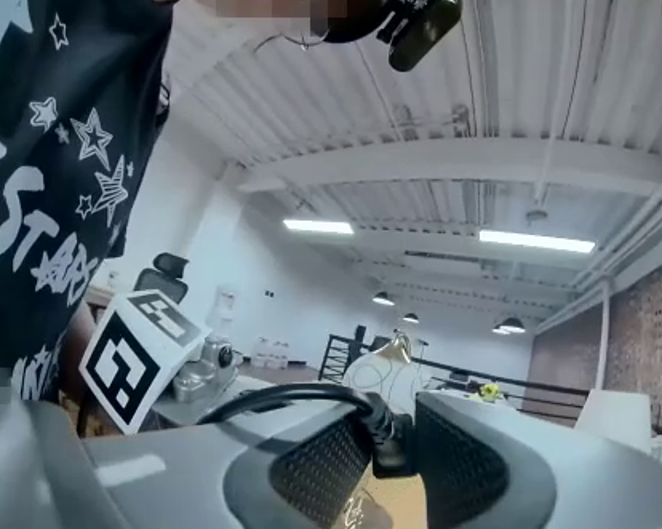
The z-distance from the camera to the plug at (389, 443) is 0.1 metres.
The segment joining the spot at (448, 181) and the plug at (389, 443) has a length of 2.7 metres.
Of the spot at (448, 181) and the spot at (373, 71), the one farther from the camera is the spot at (448, 181).
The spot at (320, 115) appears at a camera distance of 2.2 metres.
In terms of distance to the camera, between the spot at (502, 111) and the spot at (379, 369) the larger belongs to the spot at (502, 111).
